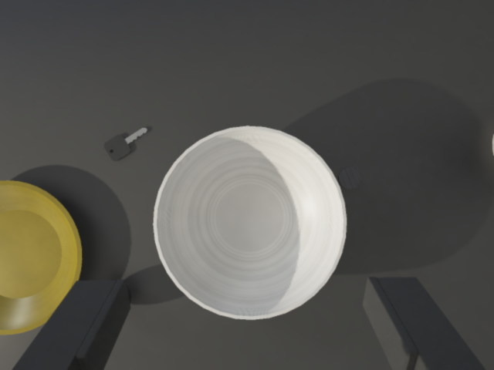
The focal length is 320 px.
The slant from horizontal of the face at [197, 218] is 33°.
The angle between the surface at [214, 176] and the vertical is 55°.
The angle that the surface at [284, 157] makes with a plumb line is 38°.
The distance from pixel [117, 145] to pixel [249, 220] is 16.9 centimetres.
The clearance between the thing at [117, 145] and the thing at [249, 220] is 7.4 centimetres.
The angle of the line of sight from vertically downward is 1°.
